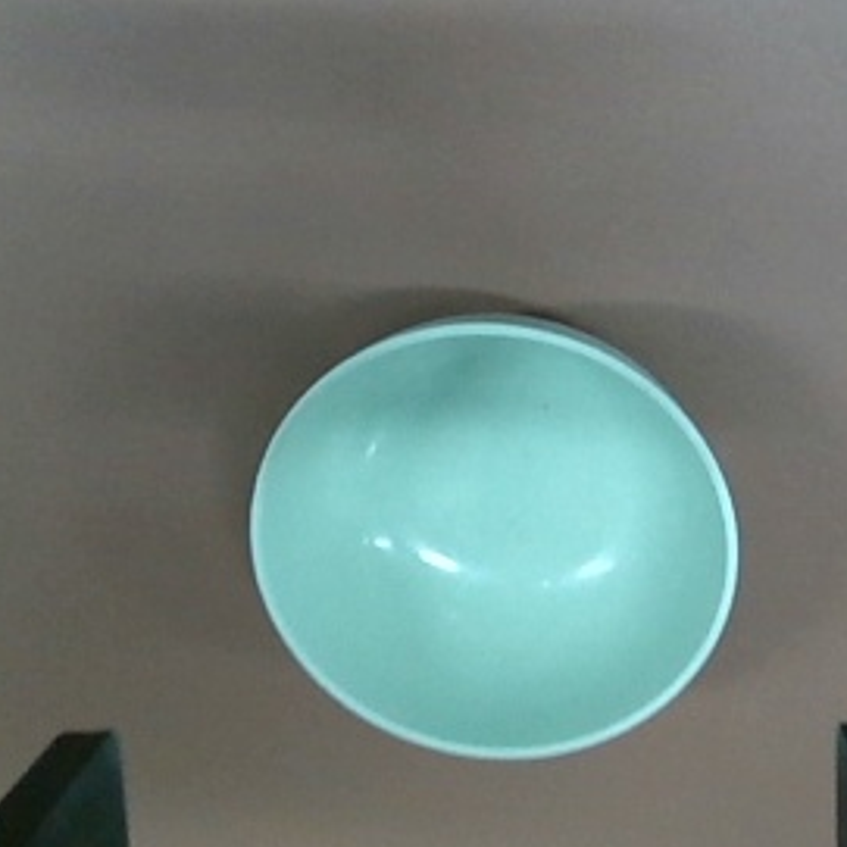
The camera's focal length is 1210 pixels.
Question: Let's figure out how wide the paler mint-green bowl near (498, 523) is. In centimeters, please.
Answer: The physical width of the paler mint-green bowl near (498, 523) comes out to 13 cm.

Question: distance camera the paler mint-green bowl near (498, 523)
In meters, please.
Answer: The distance between the lens and the paler mint-green bowl near (498, 523) is 0.38 m.

